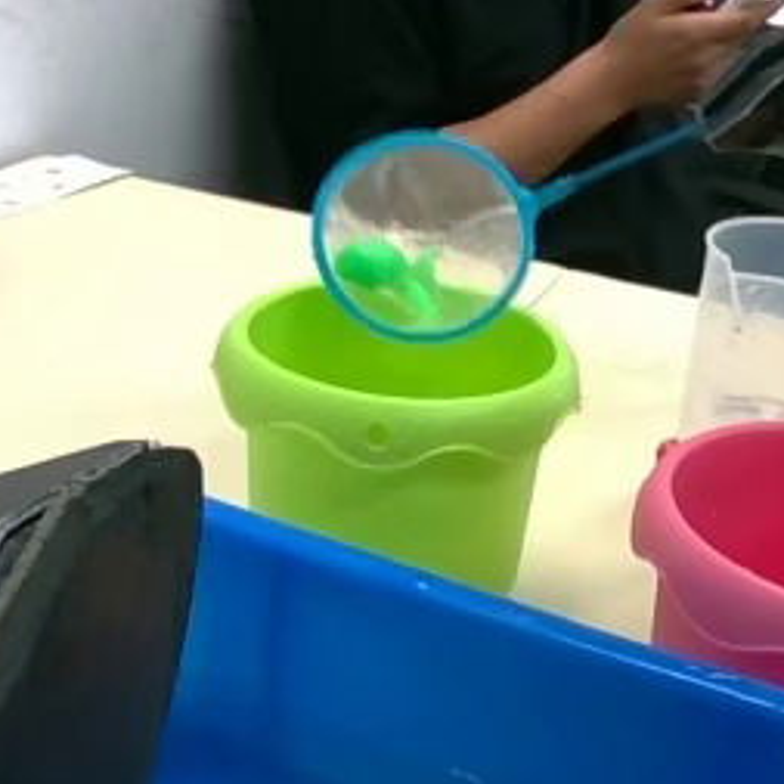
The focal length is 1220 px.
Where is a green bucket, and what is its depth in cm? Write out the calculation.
Location: (392, 447)
Edges: (214, 356), (539, 461)
Span in the image = sqrt((539 - 214)**2 + (461 - 356)**2) = 342 px
True span ~ 10.8 cm
Distance from the camera = focal length * true span / span in the image = 1220 * 10.8 / 342 = 38.5 cm
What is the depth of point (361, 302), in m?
0.426
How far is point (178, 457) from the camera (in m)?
0.095
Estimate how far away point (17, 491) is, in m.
0.079
